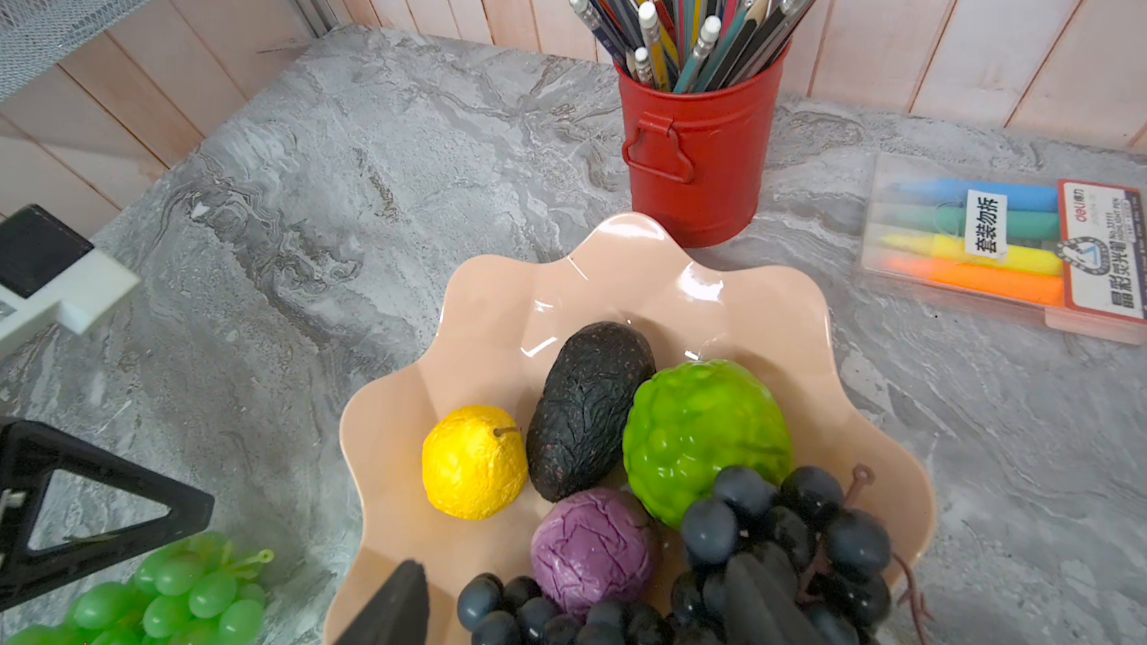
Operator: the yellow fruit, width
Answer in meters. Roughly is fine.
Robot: 0.05 m
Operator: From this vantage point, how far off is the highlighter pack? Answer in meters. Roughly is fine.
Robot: 0.27 m
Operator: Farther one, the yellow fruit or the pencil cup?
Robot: the pencil cup
